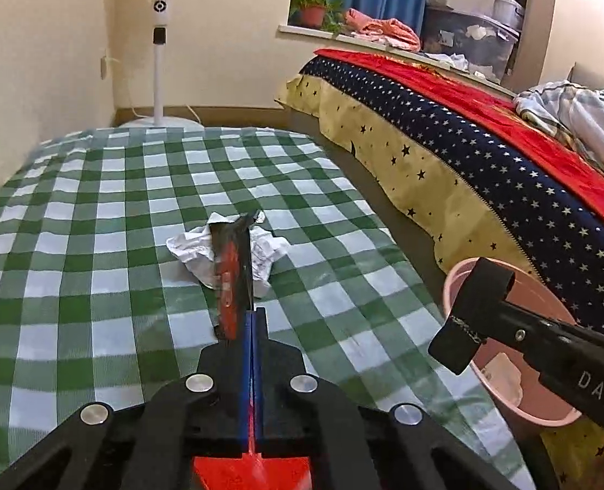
### what's the real distance the point at (264,225) to the point at (185,60)
I need it in cm. Number only.
128.6

### what's the real distance the point at (299,305) to the point at (242,394)
I need it in cm. Number only.
20.1

### what's the real distance the point at (302,54) to the point at (333,39)
I need it in cm. Number only.
17.8

### Where along the depth axis is the point at (333,39), counting from the camera? I need it in cm. Number only.
144.1

### The point at (302,54) — depth? I need it in cm. Number only.
145.9

### The point at (242,394) is how far from the camera? I need it in cm. Number only.
7.9

### Which is closest to the camera between the point at (299,305) and the point at (264,225)?
point at (299,305)

### Guess how far the point at (185,60) is from the lens. I need it in cm. Number only.
125.3

